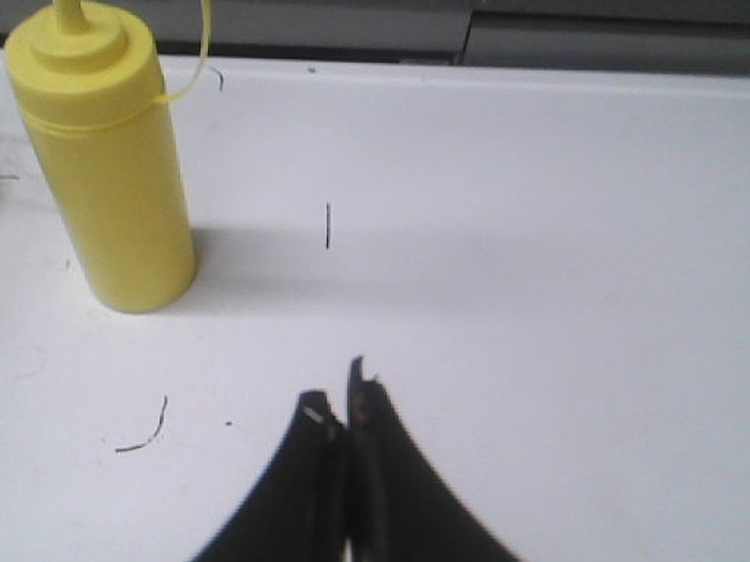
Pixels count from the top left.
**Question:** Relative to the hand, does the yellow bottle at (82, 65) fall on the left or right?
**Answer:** Left

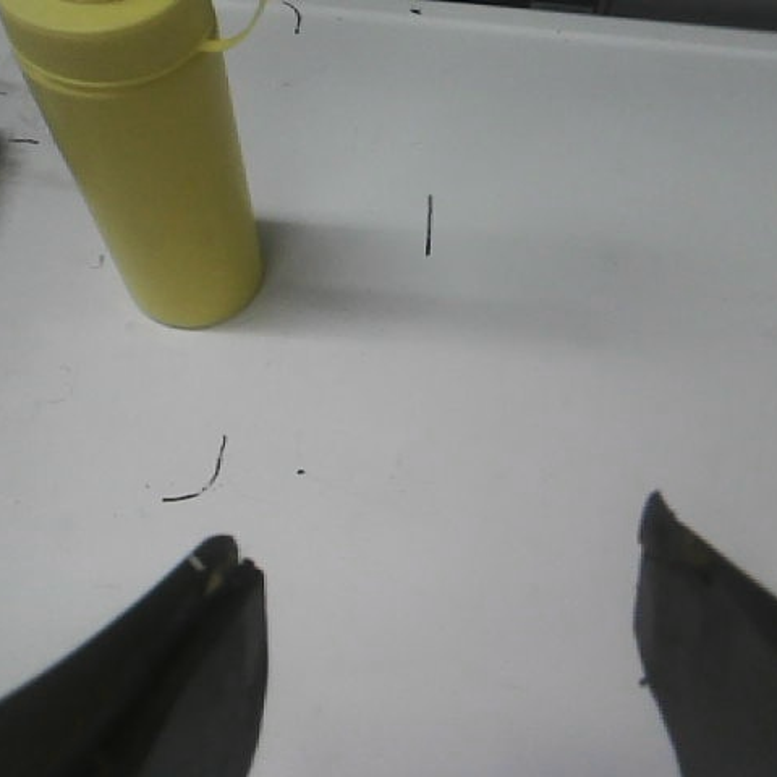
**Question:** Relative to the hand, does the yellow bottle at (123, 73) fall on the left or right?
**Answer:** Left

